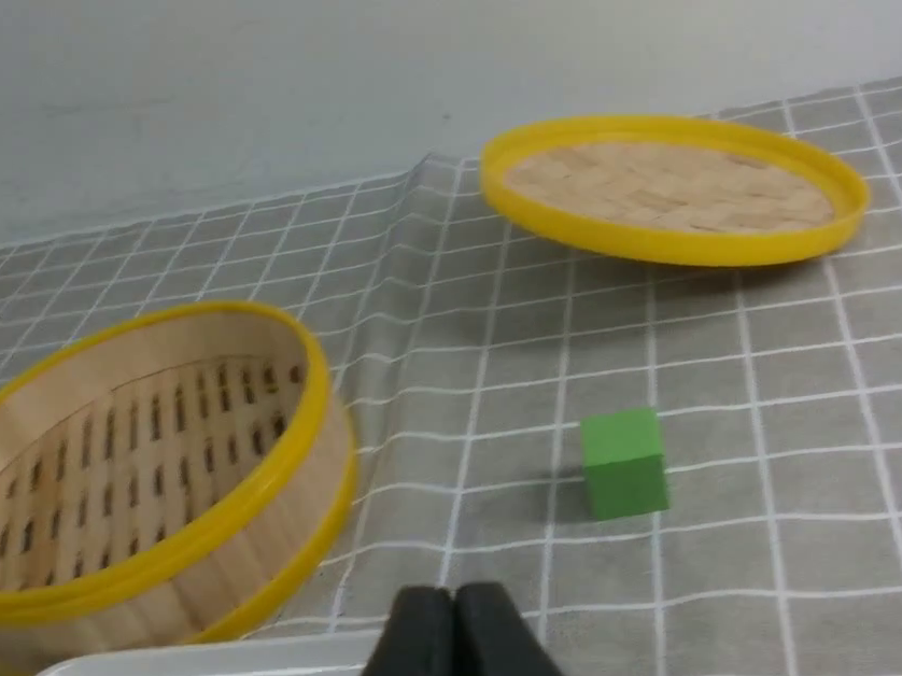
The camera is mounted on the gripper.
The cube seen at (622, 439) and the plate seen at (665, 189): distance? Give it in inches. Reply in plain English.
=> Roughly 10.2 inches.
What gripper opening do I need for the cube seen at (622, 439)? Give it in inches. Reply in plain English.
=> Probably around 1.4 inches.
